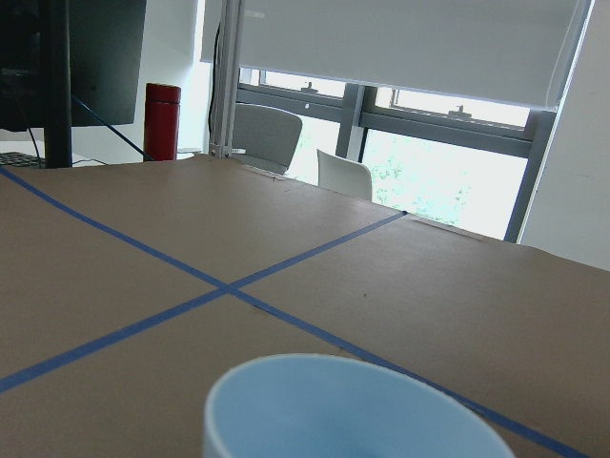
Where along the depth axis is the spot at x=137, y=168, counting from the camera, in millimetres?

I'd say 698 millimetres.

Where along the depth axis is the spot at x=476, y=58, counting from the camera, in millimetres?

I'd say 1609 millimetres.

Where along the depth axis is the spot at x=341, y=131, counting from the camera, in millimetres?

I'd say 2157 millimetres.

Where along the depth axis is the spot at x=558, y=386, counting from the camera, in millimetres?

I'd say 300 millimetres.

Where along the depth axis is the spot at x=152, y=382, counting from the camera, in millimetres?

I'd say 243 millimetres.

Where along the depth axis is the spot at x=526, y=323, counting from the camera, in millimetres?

I'd say 386 millimetres.

